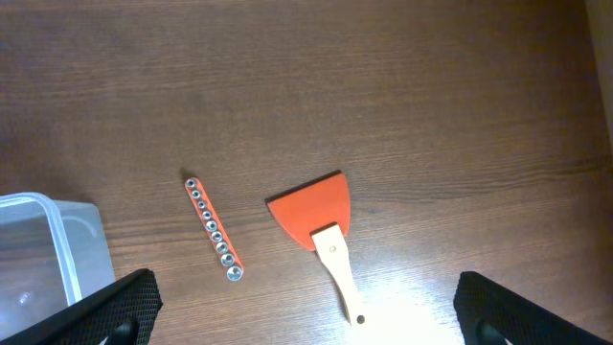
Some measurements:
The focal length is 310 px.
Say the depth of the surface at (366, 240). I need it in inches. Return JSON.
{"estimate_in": 15.0}

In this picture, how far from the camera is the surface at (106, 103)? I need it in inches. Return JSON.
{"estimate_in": 13.5}

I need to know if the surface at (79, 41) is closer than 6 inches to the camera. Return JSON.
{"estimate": false}

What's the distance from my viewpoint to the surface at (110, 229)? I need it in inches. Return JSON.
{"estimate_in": 13.1}

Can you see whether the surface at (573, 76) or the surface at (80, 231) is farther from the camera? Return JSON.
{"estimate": "surface at (573, 76)"}

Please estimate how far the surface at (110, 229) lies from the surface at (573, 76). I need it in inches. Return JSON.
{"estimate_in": 25.8}

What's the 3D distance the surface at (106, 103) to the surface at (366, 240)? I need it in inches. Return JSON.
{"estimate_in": 13.3}

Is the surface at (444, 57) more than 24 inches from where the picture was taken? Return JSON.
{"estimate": false}

